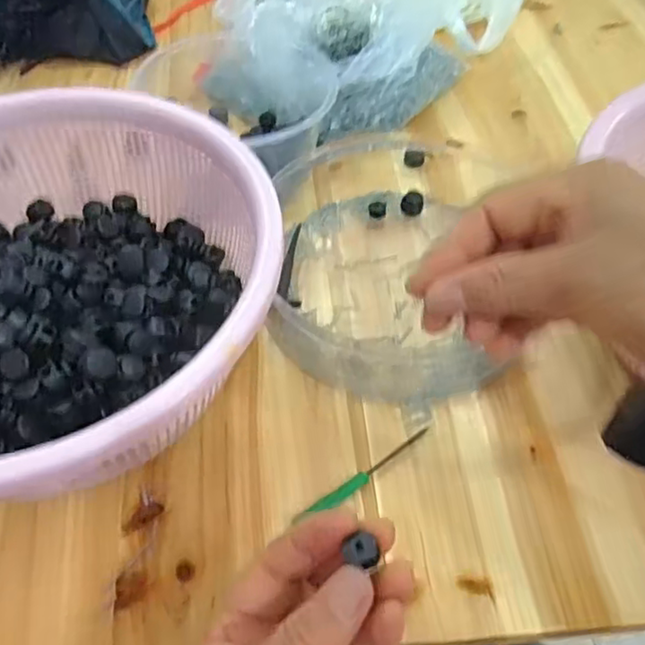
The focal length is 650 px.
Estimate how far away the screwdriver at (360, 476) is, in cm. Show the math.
Opposite edges: (293, 522), (428, 430)
Actual size across the view ≈ 9.3 cm
Size in the image = sqrt((428 - 293)^2 + (522 - 430)^2) = 163 px
Depth = focal length * actual size / size in the image = 650 * 9.3 / 163 = 37.1 cm
